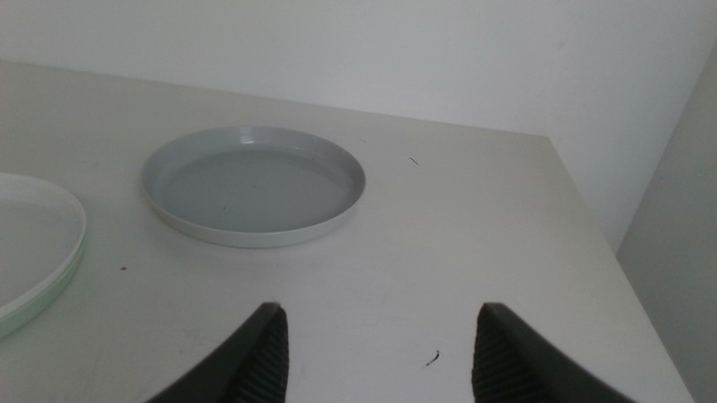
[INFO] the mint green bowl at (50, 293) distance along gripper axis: 16.9 centimetres
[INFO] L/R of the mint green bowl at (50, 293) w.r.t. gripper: left
